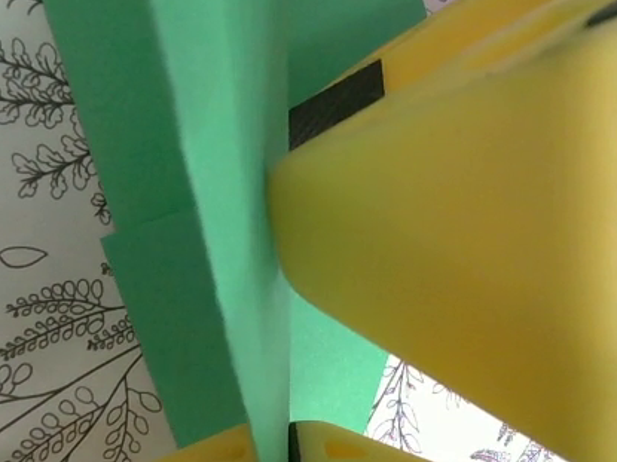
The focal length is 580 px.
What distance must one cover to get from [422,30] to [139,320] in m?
0.073

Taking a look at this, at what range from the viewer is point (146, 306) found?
9.9 centimetres

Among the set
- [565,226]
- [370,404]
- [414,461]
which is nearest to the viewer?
[565,226]

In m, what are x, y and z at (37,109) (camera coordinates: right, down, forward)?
(-0.044, -0.020, 0.092)

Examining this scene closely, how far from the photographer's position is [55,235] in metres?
0.092

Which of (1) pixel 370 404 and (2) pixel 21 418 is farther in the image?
(1) pixel 370 404

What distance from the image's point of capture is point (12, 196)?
88 millimetres

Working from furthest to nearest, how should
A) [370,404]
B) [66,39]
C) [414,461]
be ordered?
[370,404], [66,39], [414,461]

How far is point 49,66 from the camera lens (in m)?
0.093

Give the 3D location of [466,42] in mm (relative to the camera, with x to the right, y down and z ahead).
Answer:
(29, -34, 107)

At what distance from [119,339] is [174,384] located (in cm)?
1.3

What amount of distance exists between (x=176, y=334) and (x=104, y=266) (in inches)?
0.69

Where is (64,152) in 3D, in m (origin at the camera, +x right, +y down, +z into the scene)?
(-0.040, -0.013, 0.094)

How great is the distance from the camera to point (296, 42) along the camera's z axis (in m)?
0.126

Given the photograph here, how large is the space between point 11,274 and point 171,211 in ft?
0.092

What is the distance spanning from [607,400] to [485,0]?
8.2 cm

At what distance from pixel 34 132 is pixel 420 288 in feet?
0.227

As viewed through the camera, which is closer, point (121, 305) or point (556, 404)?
point (556, 404)

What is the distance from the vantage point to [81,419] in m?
0.092

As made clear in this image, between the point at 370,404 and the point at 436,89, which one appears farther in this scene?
the point at 370,404

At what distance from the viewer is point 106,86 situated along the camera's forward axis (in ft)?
0.320

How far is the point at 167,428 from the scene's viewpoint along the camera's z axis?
3.98 inches

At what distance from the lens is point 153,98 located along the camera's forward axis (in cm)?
10.0
